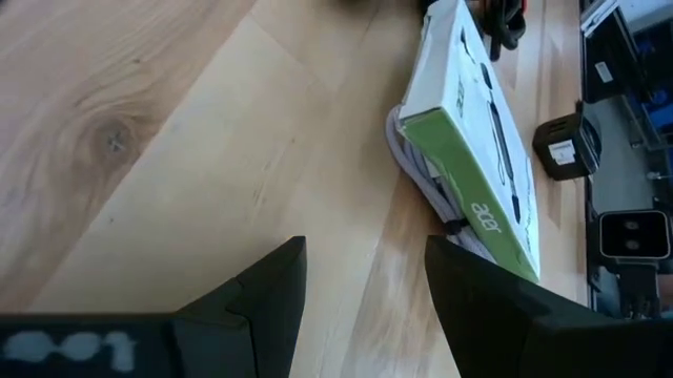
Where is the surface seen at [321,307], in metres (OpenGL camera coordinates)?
(-0.006, -0.039, -0.114)

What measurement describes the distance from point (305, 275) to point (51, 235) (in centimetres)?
6.0

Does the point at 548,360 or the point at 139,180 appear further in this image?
the point at 139,180

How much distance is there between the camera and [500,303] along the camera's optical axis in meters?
0.067

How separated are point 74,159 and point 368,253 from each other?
0.096 meters

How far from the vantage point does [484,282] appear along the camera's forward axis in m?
0.073

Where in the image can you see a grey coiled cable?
[422,184]

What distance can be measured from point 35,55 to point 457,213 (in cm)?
14.7

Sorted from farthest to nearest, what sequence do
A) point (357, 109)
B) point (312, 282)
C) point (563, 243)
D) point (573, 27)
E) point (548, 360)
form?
1. point (573, 27)
2. point (563, 243)
3. point (357, 109)
4. point (312, 282)
5. point (548, 360)

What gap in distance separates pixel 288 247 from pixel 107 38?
7.3cm

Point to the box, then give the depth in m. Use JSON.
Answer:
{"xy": [474, 125], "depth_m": 0.125}

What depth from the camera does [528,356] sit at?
0.194 feet

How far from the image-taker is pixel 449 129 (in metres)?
0.110

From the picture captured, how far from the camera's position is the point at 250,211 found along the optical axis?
0.345ft

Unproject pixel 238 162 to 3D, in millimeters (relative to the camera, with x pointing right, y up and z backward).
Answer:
(-31, 9, -105)

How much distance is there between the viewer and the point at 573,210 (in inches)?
11.53

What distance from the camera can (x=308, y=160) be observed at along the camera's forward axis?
0.403 feet

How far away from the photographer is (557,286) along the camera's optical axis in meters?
0.241

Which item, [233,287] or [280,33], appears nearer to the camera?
[233,287]
